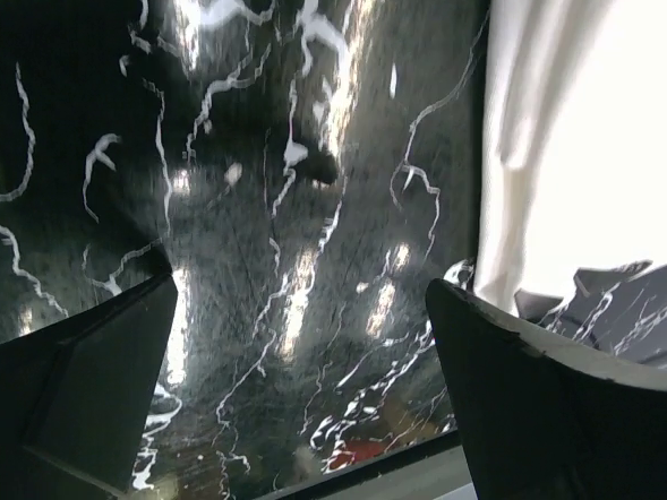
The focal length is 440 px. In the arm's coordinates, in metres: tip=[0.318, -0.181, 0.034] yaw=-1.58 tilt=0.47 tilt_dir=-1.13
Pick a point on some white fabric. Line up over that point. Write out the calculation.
White fabric: at (574, 123)
Where the gripper would land: (275, 248)
Error right in the image ~ 0.107 m
Error up in the image ~ 0.042 m
Image right, in the arm's axes = (cos(yaw), sin(yaw)) = (cos(-1.58), sin(-1.58)) = (-0.009, -1.000)
Image up, in the arm's axes = (-sin(yaw), cos(yaw)) = (1.000, -0.009)
Move = error right * image right + error up * image up = 0.107 * (-0.009, -1.000) + 0.042 * (1.000, -0.009) = (0.041, -0.107) m
Target = tip + move = (0.318, -0.181) + (0.041, -0.107) = (0.359, -0.288) m
Distance to move = sqrt(0.041**2 + (-0.107)**2) = 0.115 m
Lined up already (within 0.02 m)? 0.115 >= 0.02, so no
